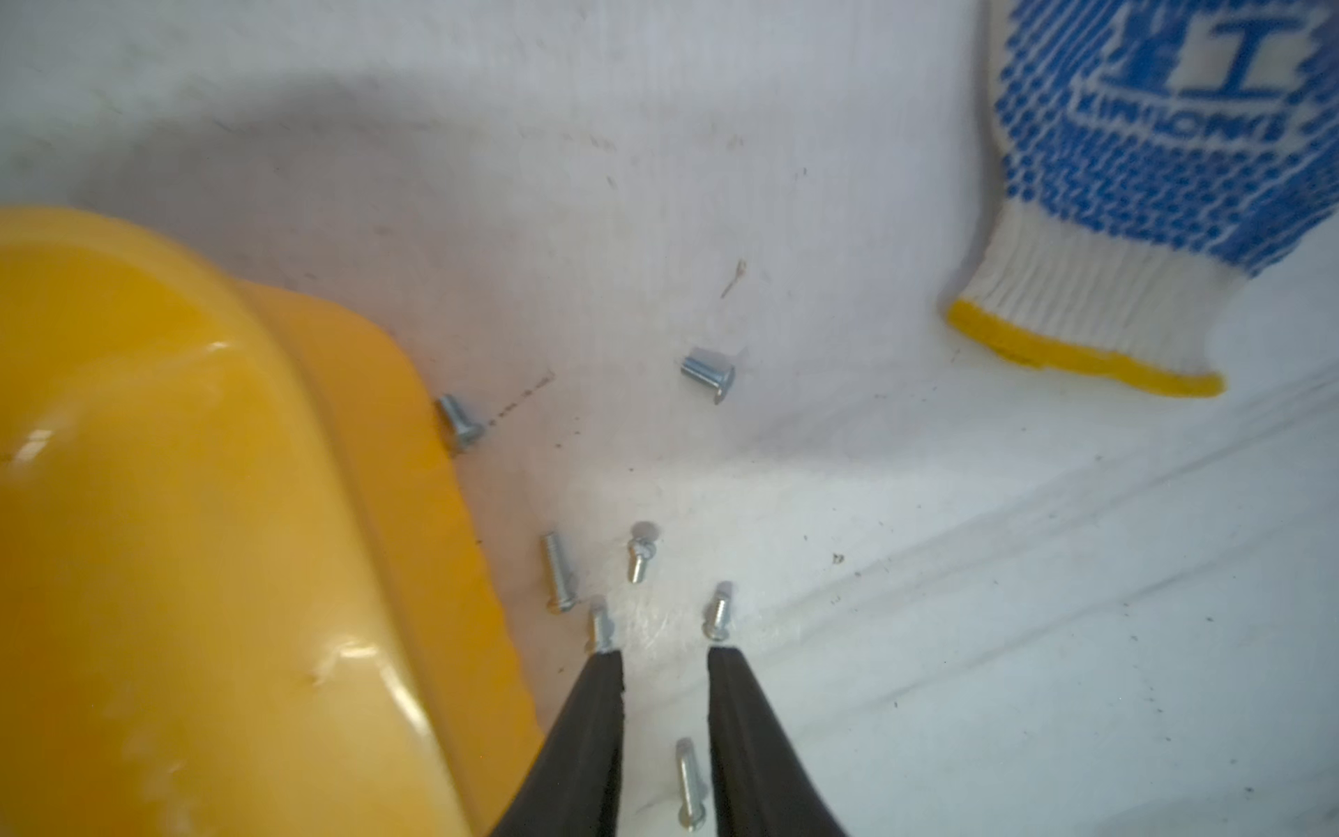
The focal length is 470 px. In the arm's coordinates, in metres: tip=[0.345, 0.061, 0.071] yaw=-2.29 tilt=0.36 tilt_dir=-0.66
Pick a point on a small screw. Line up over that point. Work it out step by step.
Small screw: pixel (555, 562)
Where the gripper would land: (668, 555)
Error right in the image ≈ -0.037 m
Error up in the image ≈ -0.002 m
Image right, in the arm's axes = (cos(yaw), sin(yaw)) = (cos(-2.29), sin(-2.29)) = (-0.659, -0.752)
Image up, in the arm's axes = (-sin(yaw), cos(yaw)) = (0.752, -0.659)
Move = error right × image right + error up × image up = -0.037 × (-0.659, -0.752) + (-0.002) × (0.752, -0.659) = (0.023, 0.029) m
Goal = tip + move = (0.345, 0.061) + (0.023, 0.029) = (0.368, 0.090) m
Distance to move = √(0.023² + 0.029²) = 0.037 m
Lined up already (within 0.02 m)? 0.037 ≥ 0.02, so no
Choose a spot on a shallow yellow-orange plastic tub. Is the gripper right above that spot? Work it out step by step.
Shallow yellow-orange plastic tub: pixel (262, 669)
Where the gripper would land: (668, 555)
Error right in the image ≈ -0.140 m
Error up in the image ≈ -0.040 m
Image right, in the arm's axes = (cos(yaw), sin(yaw)) = (cos(-2.29), sin(-2.29)) = (-0.659, -0.752)
Image up, in the arm's axes = (-sin(yaw), cos(yaw)) = (0.752, -0.659)
Move = error right × image right + error up × image up = -0.140 × (-0.659, -0.752) + (-0.040) × (0.752, -0.659) = (0.062, 0.132) m
Goal = tip + move = (0.345, 0.061) + (0.062, 0.132) = (0.407, 0.193) m
Distance to move = √(0.062² + 0.132²) = 0.146 m
Lined up (within 0.02 m)? 0.146 ≥ 0.02, so no
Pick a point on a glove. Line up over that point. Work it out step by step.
Glove: pixel (1169, 106)
Where the gripper would land: (668, 555)
Error right in the image ≈ 0.133 m
Error up in the image ≈ 0.124 m
Image right, in the arm's axes = (cos(yaw), sin(yaw)) = (cos(-2.29), sin(-2.29)) = (-0.659, -0.752)
Image up, in the arm's axes = (-sin(yaw), cos(yaw)) = (0.752, -0.659)
Move = error right × image right + error up × image up = 0.133 × (-0.659, -0.752) + 0.124 × (0.752, -0.659) = (0.006, -0.182) m
Goal = tip + move = (0.345, 0.061) + (0.006, -0.182) = (0.351, -0.121) m
Distance to move = √(0.006² + (-0.182)²) = 0.182 m
Lined up already (within 0.02 m)? 0.182 ≥ 0.02, so no
